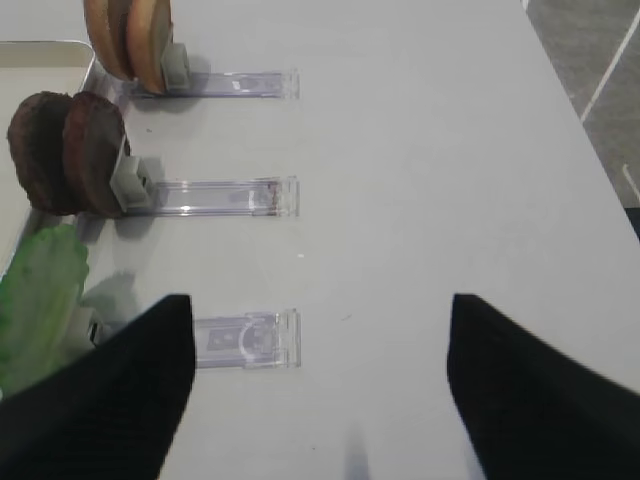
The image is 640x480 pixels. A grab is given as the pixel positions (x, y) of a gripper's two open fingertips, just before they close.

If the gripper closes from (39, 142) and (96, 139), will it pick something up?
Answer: No

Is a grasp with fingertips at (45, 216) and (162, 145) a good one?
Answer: No

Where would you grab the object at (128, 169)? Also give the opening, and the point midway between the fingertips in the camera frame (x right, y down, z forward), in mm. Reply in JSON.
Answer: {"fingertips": [[2, 177], [129, 126]], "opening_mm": 90, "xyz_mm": [-181, -53, 351]}

